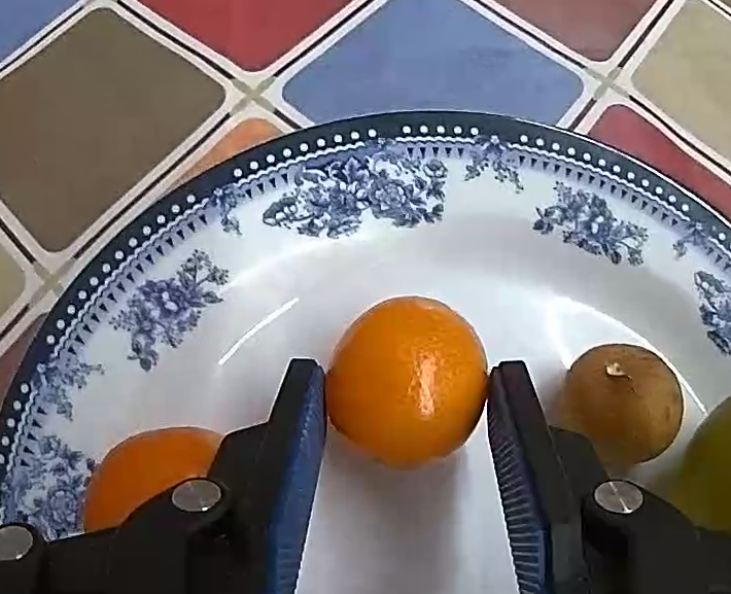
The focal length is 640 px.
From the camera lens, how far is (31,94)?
170 mm

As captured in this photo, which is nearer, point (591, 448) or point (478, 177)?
point (591, 448)

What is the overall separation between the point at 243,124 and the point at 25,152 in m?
0.07

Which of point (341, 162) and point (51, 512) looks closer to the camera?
point (51, 512)

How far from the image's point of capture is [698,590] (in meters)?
0.06

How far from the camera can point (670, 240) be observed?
0.491 feet

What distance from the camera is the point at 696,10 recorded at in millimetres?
196

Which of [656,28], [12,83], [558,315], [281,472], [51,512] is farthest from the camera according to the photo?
[656,28]

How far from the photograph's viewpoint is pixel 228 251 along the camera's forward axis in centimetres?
14.5

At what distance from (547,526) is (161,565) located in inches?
1.90

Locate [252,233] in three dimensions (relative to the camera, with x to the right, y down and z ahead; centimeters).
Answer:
(-2.6, -1.5, 14.6)

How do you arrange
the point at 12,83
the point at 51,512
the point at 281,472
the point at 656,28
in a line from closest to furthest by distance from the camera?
the point at 281,472 < the point at 51,512 < the point at 12,83 < the point at 656,28

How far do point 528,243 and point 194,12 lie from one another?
12.6 centimetres

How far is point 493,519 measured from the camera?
135 millimetres

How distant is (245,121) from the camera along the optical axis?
16.9cm

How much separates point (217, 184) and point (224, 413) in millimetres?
53

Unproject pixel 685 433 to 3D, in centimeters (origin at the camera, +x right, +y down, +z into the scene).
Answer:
(7.8, 3.6, 14.0)

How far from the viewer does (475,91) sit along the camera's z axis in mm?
176

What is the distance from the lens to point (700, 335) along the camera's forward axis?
14.5 centimetres

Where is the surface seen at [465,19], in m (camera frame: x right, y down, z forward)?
(0.032, -0.088, 0.186)

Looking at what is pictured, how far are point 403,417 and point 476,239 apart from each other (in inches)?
2.29

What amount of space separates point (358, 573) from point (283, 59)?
0.14 metres
